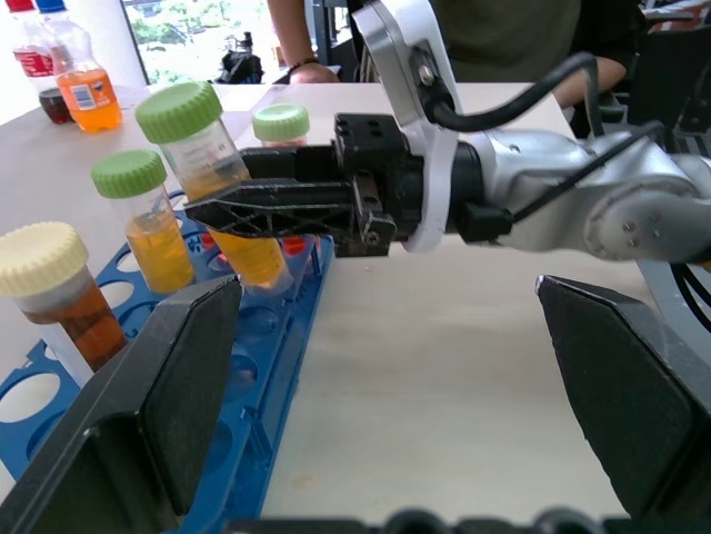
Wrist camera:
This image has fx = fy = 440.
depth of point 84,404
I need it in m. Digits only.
0.060
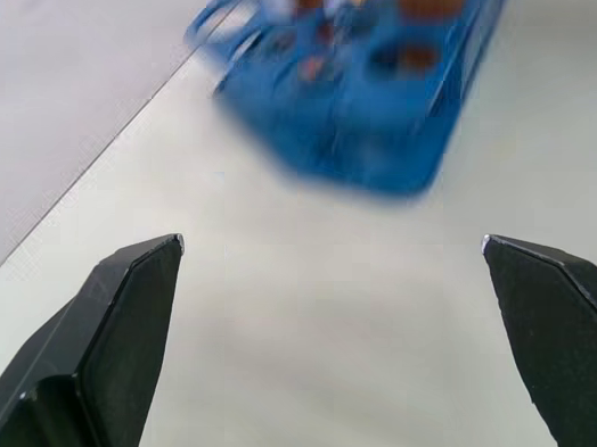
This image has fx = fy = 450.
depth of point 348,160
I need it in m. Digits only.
0.195
